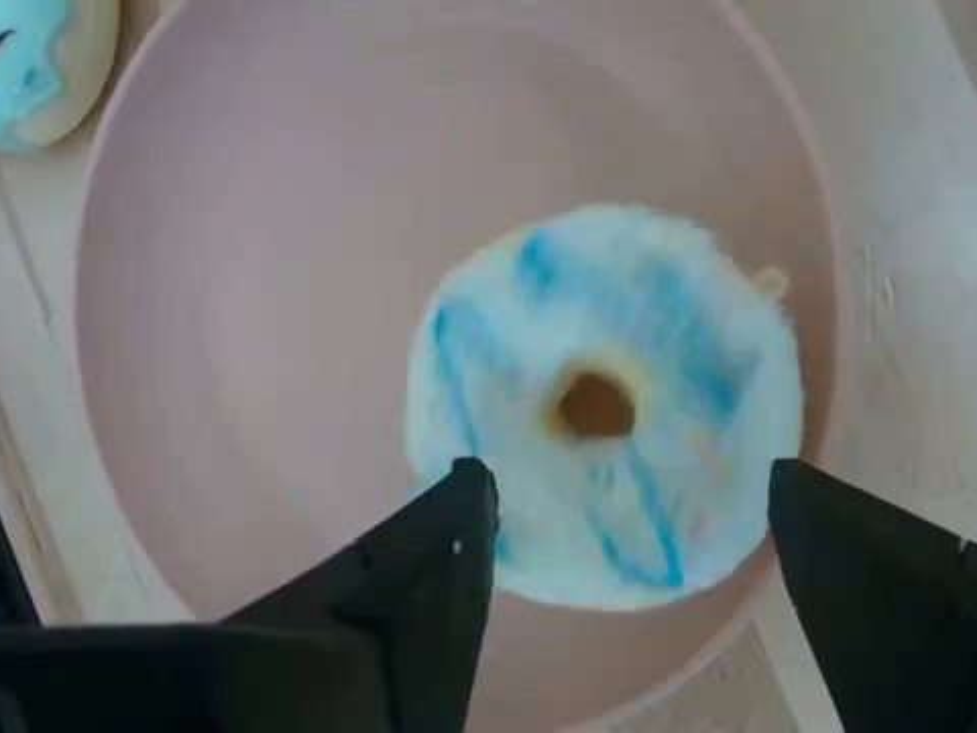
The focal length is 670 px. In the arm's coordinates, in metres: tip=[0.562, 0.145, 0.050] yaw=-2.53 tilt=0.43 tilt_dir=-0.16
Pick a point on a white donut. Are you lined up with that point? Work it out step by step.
White donut: pixel (609, 410)
Where the gripper would land: (639, 489)
Error right in the image ≈ -0.005 m
Error up in the image ≈ 0.012 m
Image right, in the arm's axes = (cos(yaw), sin(yaw)) = (cos(-2.53), sin(-2.53)) = (-0.819, -0.574)
Image up, in the arm's axes = (-sin(yaw), cos(yaw)) = (0.574, -0.819)
Move = error right * image right + error up * image up = -0.005 * (-0.819, -0.574) + 0.012 * (0.574, -0.819) = (0.011, -0.007) m
Target = tip + move = (0.562, 0.145) + (0.011, -0.007) = (0.573, 0.138) m
Distance to move = sqrt(0.011^2 + (-0.007)^2) = 0.013 m
Lined up (within 0.02 m)? 0.013 < 0.02, so yes
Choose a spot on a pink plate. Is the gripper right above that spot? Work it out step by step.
Pink plate: pixel (226, 367)
Where the gripper would land: (639, 489)
Error right in the image ≈ -0.116 m
Error up in the image ≈ 0.016 m
Image right, in the arm's axes = (cos(yaw), sin(yaw)) = (cos(-2.53), sin(-2.53)) = (-0.819, -0.574)
Image up, in the arm's axes = (-sin(yaw), cos(yaw)) = (0.574, -0.819)
Move = error right * image right + error up * image up = -0.116 * (-0.819, -0.574) + 0.016 * (0.574, -0.819) = (0.104, 0.053) m
Target = tip + move = (0.562, 0.145) + (0.104, 0.053) = (0.666, 0.198) m
Distance to move = sqrt(0.104^2 + 0.053^2) = 0.117 m
Lined up (within 0.02 m)? 0.117 >= 0.02, so no
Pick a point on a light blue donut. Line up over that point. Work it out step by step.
Light blue donut: pixel (1, 72)
Where the gripper would land: (639, 489)
Error right in the image ≈ -0.163 m
Error up in the image ≈ 0.088 m
Image right, in the arm's axes = (cos(yaw), sin(yaw)) = (cos(-2.53), sin(-2.53)) = (-0.819, -0.574)
Image up, in the arm's axes = (-sin(yaw), cos(yaw)) = (0.574, -0.819)
Move = error right * image right + error up * image up = -0.163 * (-0.819, -0.574) + 0.088 * (0.574, -0.819) = (0.184, 0.021) m
Target = tip + move = (0.562, 0.145) + (0.184, 0.021) = (0.746, 0.166) m
Distance to move = sqrt(0.184^2 + 0.021^2) = 0.185 m
Already lined up (within 0.02 m)? 0.185 >= 0.02, so no
